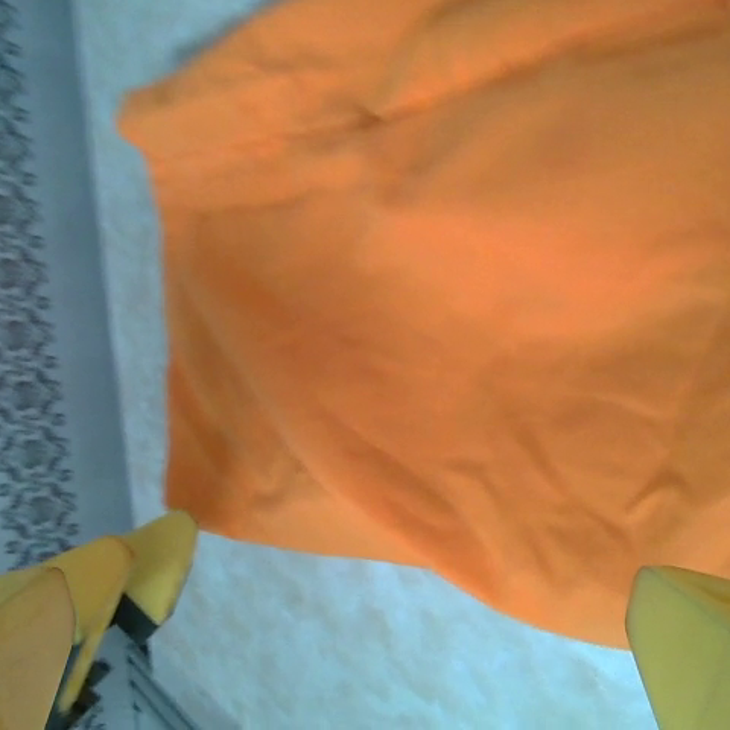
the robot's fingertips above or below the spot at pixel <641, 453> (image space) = Below.
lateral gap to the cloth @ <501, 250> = Right: 52mm.
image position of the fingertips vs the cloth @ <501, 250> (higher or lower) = Lower.
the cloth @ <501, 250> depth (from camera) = 201mm.
